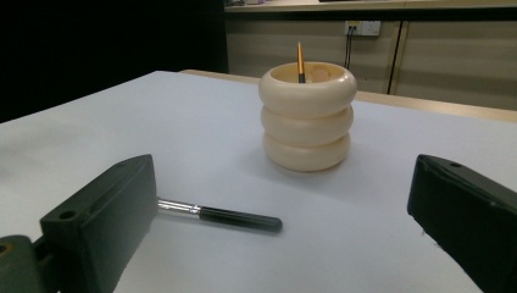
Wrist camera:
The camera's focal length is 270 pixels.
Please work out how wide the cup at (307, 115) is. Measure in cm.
9.5 cm
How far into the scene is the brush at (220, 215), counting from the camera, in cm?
23.3 cm
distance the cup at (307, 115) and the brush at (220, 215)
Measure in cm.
12.2 cm
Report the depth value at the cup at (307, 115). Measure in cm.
25.2 cm
